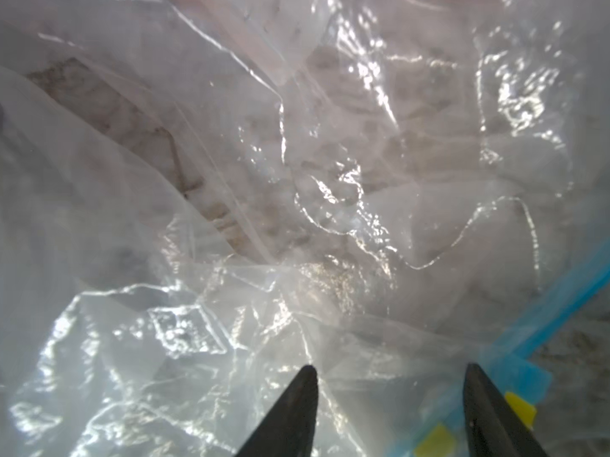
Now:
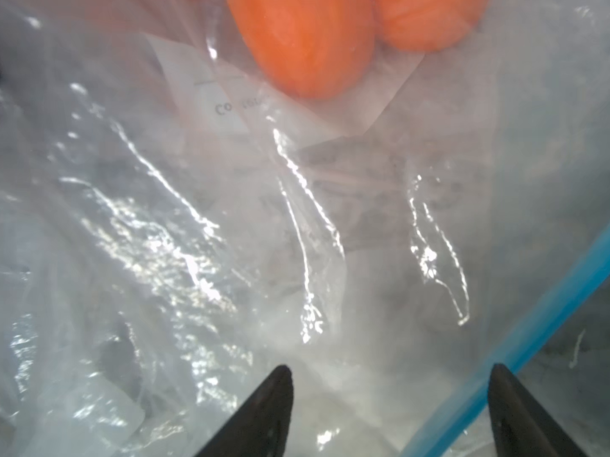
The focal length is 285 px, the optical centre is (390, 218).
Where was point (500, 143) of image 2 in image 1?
[600, 33]
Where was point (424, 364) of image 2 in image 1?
[478, 341]
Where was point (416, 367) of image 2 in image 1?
[468, 344]
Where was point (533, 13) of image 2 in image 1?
out of view
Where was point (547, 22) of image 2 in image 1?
out of view
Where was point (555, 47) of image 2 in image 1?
out of view
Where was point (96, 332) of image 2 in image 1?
[57, 293]
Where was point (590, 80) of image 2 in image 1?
out of view
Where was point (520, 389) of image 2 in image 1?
on the gripper
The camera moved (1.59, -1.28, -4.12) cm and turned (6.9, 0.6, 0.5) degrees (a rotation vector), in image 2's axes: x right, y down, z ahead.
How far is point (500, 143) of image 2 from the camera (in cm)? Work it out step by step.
In image 1: (600, 33)
Lens distortion: small, but non-square pixels can throw off triangulation
Estimated depth ≈ 15.2 cm
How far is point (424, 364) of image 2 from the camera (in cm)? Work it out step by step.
In image 1: (478, 341)
Lens distortion: small, but non-square pixels can throw off triangulation
Estimated depth ≈ 14.4 cm
